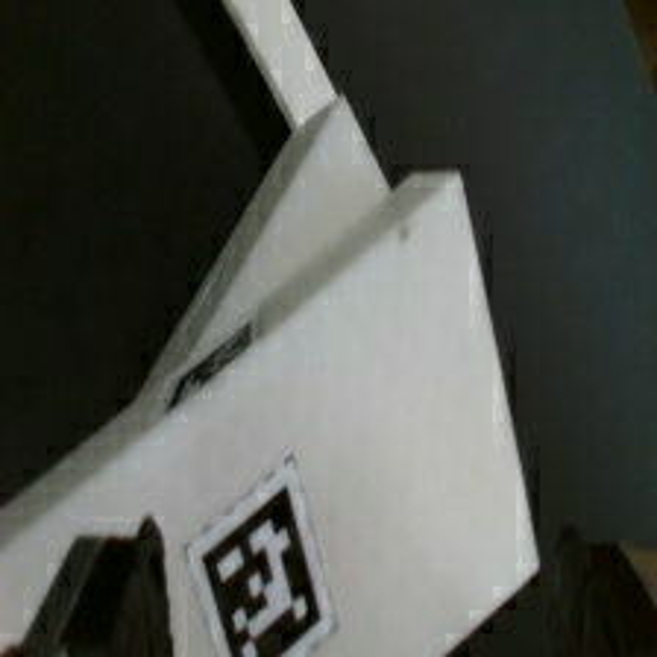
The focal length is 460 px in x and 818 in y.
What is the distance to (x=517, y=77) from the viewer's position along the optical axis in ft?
0.903

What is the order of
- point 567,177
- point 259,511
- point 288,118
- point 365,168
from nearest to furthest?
point 259,511 → point 365,168 → point 288,118 → point 567,177

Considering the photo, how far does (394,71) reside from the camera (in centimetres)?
26.0

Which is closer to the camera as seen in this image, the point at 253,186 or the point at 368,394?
the point at 368,394

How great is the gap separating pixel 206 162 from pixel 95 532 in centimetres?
17.1

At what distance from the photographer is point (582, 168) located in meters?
0.288

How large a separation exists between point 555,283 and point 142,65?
251 millimetres

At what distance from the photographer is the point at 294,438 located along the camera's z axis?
99 millimetres

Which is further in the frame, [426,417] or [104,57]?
[104,57]

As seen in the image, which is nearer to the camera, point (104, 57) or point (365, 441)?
point (365, 441)

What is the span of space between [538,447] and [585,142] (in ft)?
0.365

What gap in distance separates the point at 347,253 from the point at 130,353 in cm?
18.3

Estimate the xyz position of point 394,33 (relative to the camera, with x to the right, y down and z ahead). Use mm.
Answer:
(34, -91, 259)

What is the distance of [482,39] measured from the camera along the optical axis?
0.885 ft

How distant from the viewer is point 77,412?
24.8 cm

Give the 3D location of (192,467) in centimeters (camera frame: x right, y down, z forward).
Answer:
(-2.9, 1.7, 9.6)

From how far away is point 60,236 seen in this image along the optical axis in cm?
23.9

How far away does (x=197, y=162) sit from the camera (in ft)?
0.811

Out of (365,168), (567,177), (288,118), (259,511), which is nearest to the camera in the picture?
(259,511)

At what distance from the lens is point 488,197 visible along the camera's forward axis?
278 mm

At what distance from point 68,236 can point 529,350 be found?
0.879 ft

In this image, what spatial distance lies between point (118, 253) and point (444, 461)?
0.200 metres

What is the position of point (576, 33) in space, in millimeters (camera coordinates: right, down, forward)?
(146, -98, 279)
